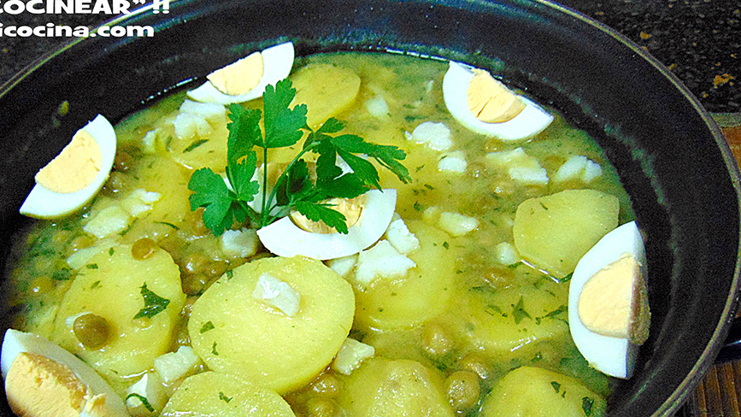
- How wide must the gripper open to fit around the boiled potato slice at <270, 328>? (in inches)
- 1.9 in
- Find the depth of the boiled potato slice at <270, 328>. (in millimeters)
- 239 mm
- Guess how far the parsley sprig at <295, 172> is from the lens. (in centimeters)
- 25.9 cm
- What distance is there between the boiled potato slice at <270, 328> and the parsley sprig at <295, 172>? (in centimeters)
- 5.2 cm
